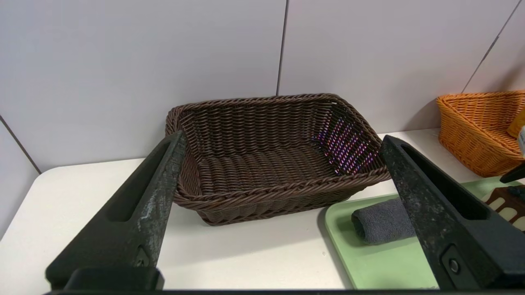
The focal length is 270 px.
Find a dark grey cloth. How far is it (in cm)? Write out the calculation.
Location: (382, 222)
Opposite edges: (376, 203), (387, 241)
Apparent size = √((387 - 376)² + (241 - 203)²) = 40 px
True size ≈ 5.0 cm
Depth = focal length × true size / apparent size = 270 × 5.0 / 40 = 33.8 cm
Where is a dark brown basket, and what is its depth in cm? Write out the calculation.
Location: (281, 158)
Opposite edges: (270, 97), (284, 213)
Apparent size = √((284 - 270)² + (213 - 97)²) = 117 px
True size ≈ 18.8 cm
Depth = focal length × true size / apparent size = 270 × 18.8 / 117 = 43.4 cm
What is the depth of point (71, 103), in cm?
37.7
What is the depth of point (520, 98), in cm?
57.2
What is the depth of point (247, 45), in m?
0.38
